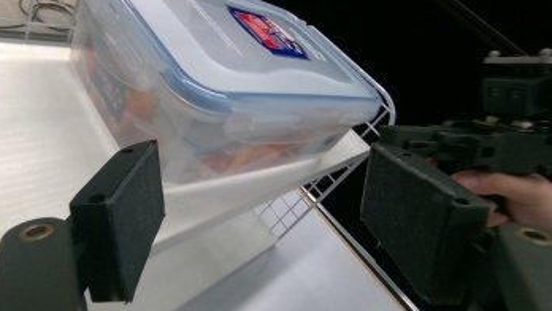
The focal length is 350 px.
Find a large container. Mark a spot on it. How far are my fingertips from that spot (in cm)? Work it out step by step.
Where the fingertips would meet: pixel (256, 159), depth ≈ 10.8 cm
Large container: pixel (211, 75), depth ≈ 14.9 cm
Ahead = object depth − fingertip depth = 14.9 − 10.8 = 4.1 cm
Right of the fingertips ≈ -1.7 cm
Down from the fingertips ≈ -3.8 cm
Straight-line distance = √(ahead² + right² + down²) = √(4.1² + (-1.7)² + (-3.8)²) = 5.8 cm
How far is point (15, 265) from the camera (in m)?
0.062
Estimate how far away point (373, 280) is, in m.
0.567
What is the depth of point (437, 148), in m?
0.264
